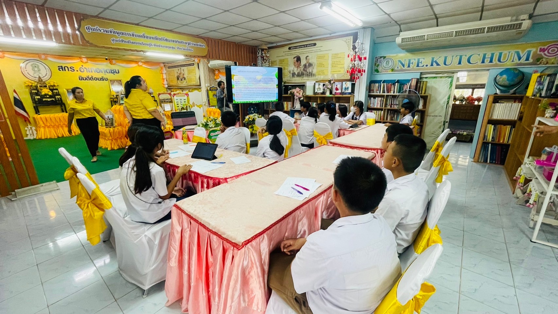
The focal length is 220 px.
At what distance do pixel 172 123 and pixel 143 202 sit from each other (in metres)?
3.71

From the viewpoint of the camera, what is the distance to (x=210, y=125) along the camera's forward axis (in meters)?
3.51

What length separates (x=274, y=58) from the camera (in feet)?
22.1

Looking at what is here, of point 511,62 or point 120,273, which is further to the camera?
point 511,62

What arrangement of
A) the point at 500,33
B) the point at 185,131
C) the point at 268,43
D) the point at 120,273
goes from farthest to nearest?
the point at 268,43
the point at 500,33
the point at 185,131
the point at 120,273

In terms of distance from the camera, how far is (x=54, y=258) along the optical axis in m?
2.00

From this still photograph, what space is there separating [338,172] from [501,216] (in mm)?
3002

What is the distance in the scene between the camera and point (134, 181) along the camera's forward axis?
1497 millimetres

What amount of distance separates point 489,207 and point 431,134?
3.13m

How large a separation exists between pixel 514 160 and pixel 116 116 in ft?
28.6

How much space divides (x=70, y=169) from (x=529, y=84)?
6.69m

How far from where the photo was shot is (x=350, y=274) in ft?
2.52

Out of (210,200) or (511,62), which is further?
(511,62)

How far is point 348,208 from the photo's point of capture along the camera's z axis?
920 millimetres

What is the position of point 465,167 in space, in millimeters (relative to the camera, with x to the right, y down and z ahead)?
(3649, 202, 4379)

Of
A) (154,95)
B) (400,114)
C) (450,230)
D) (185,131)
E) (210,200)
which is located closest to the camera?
(210,200)

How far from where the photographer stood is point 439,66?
16.1ft

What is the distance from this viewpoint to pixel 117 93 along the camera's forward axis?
909 centimetres

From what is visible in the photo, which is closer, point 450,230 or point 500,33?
point 450,230

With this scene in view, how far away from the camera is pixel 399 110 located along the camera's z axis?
5383 millimetres

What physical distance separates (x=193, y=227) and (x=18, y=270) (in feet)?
6.27

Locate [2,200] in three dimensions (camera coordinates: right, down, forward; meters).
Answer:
(-3.84, 0.60, 3.10)

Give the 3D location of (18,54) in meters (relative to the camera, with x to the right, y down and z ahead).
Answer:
(-8.18, -3.22, 7.02)
